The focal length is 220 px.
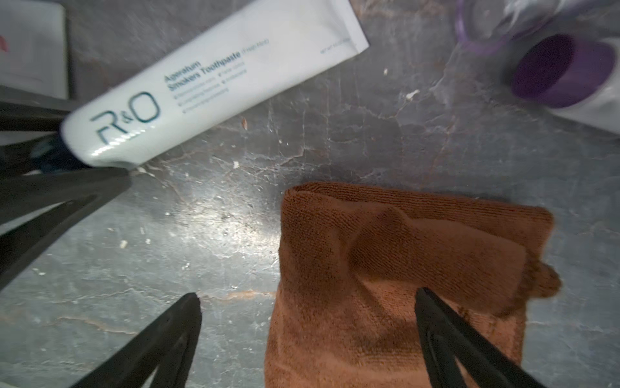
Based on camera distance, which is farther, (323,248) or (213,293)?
(213,293)

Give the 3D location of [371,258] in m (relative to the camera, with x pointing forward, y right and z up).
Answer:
(0.115, 0.035, -0.034)

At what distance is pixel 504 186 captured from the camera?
13.5 cm

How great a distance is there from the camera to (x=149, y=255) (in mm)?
157

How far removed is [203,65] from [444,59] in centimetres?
13.0

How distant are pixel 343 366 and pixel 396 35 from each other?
0.557 ft

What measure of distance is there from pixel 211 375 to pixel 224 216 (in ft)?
0.42

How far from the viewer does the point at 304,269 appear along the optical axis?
0.11 m

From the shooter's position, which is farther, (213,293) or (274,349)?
(213,293)

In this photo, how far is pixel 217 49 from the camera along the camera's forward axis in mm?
106

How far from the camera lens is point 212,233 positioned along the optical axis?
15.1cm

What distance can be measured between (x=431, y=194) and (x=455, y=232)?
0.090ft

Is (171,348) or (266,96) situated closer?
(171,348)

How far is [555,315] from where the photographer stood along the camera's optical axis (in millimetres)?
149

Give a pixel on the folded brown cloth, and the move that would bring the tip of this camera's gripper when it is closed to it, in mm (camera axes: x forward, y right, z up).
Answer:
[402, 242], offset (16, 49, 26)

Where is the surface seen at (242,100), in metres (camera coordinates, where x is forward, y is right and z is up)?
(0.116, -0.034, 0.044)

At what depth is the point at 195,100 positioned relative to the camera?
0.350 ft

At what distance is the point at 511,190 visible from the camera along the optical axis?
135 mm
